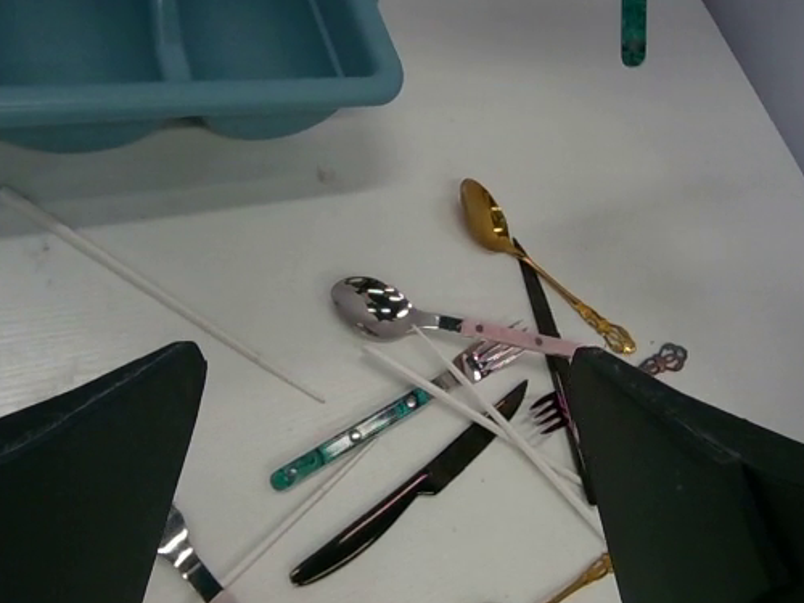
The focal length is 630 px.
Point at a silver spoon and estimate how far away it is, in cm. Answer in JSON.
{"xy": [369, 304], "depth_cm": 42.0}
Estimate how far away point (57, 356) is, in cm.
35.0
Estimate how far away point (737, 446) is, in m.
0.084
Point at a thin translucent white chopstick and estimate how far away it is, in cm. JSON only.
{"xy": [15, 200], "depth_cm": 36.8}
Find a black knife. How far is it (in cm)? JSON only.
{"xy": [451, 462], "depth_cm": 41.9}
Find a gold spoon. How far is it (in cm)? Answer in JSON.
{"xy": [486, 221], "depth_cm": 49.2}
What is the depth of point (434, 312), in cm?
46.5
